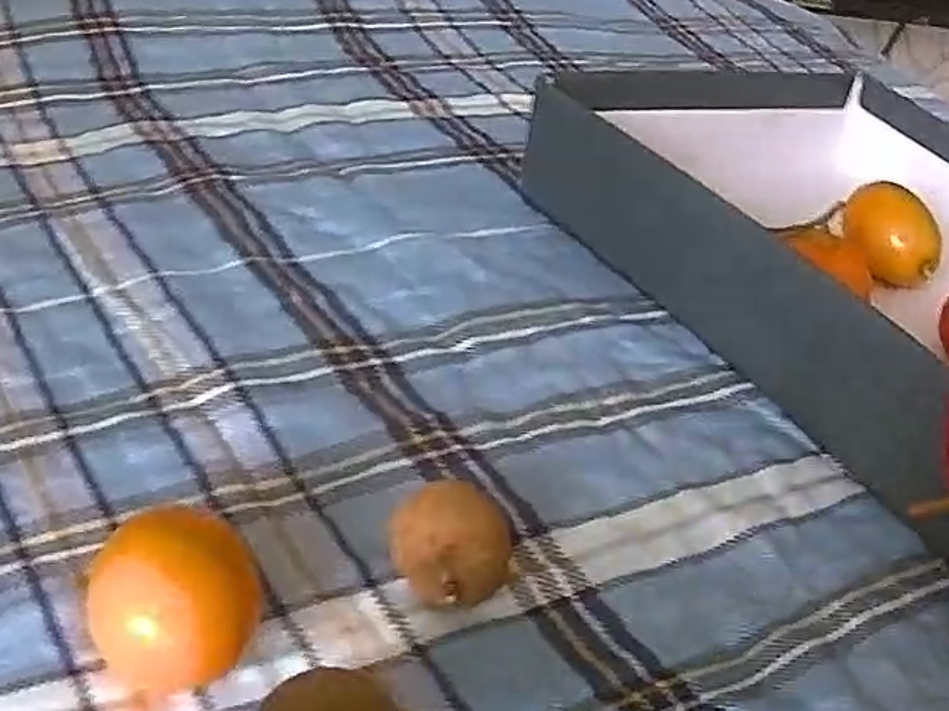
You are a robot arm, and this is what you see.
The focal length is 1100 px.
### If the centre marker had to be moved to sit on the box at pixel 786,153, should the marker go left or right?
right

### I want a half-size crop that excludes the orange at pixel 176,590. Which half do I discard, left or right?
left

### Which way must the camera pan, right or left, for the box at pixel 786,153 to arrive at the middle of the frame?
right

